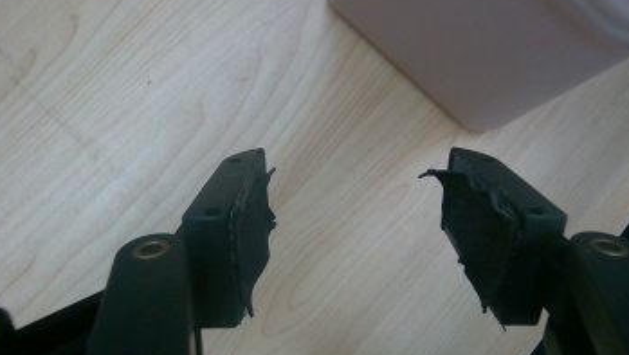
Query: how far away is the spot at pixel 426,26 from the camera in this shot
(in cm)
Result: 19.9cm.
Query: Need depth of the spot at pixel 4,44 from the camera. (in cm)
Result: 25.1cm.
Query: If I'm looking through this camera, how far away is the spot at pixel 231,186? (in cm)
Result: 9.0cm.
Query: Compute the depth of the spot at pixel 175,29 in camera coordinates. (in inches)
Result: 10.1in.
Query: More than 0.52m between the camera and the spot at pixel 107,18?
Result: No.
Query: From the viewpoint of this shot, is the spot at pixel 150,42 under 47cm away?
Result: Yes.
